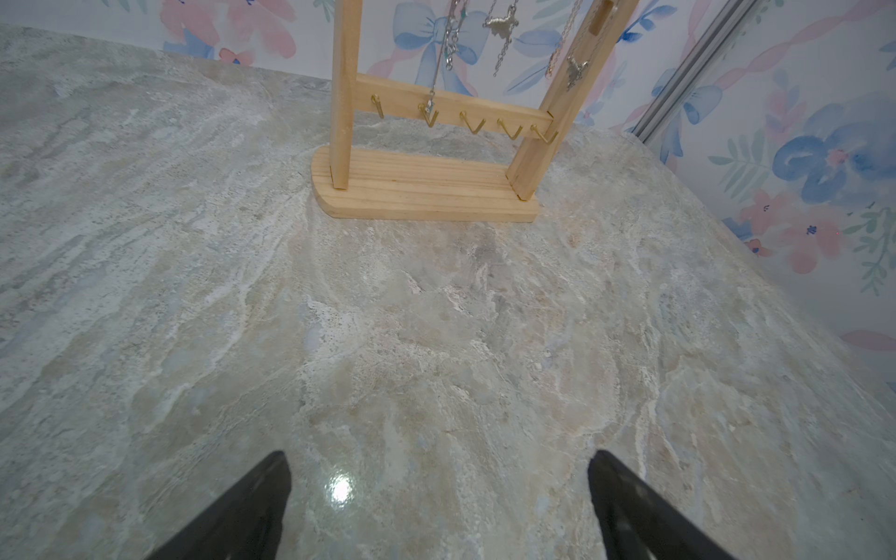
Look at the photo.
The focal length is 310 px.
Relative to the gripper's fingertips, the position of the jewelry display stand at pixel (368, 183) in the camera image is higher.
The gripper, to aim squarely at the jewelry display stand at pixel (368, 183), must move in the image up.
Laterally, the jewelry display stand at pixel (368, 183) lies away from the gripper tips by 70 mm left.
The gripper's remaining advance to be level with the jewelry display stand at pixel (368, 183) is 249 mm.
